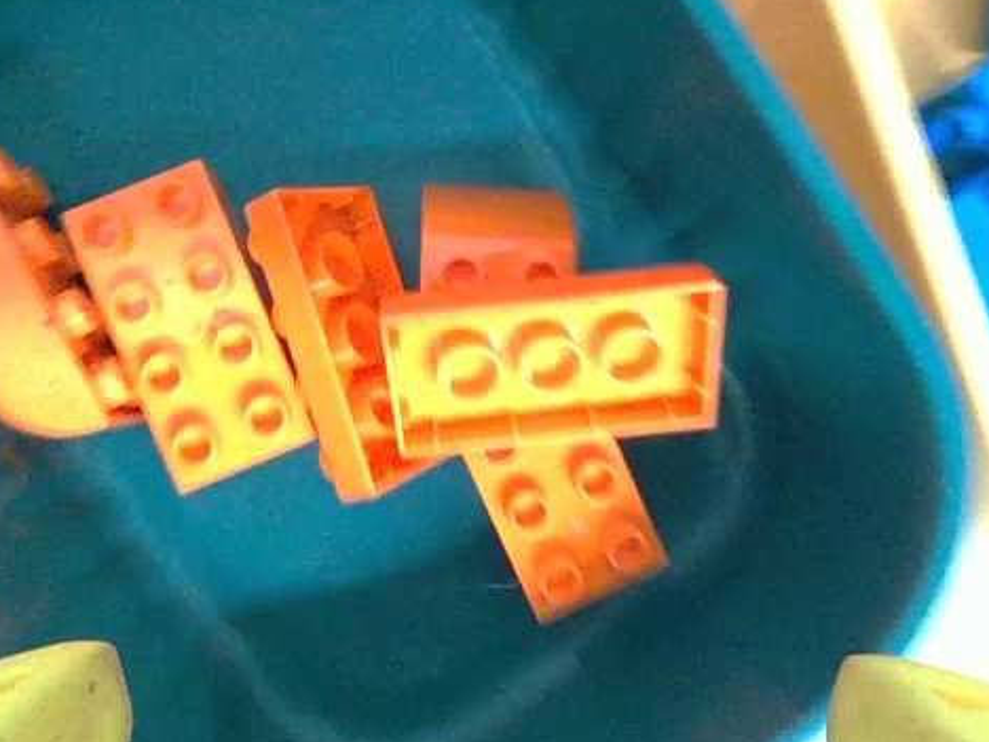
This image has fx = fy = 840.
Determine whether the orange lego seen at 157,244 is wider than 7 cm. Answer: no
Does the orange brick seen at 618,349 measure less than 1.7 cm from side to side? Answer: no
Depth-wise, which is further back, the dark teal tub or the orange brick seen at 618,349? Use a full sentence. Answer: Of the dark teal tub and the orange brick seen at 618,349, the more remote from the camera is the dark teal tub.
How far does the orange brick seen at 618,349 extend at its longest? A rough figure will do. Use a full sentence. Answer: The longest visible dimension of the orange brick seen at 618,349 is 7 cm.
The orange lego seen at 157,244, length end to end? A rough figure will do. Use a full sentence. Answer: Judging from the image, the orange lego seen at 157,244 is about 6 cm long.
